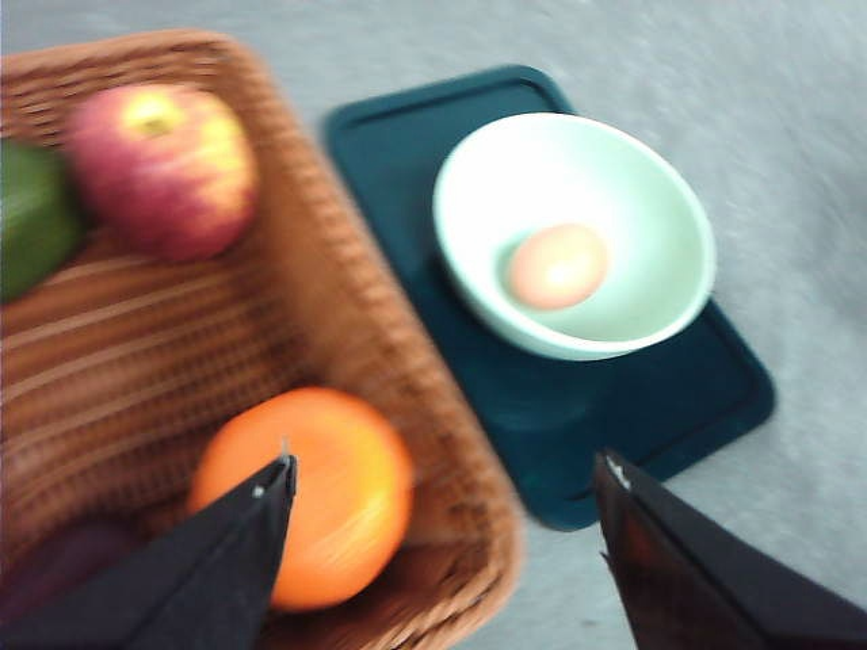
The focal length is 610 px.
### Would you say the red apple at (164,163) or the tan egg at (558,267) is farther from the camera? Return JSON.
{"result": "tan egg"}

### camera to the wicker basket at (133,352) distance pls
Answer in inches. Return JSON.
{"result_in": 11.0}

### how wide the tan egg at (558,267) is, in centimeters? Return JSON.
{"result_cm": 5.8}

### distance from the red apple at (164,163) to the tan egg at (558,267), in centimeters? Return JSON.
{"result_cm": 19.6}

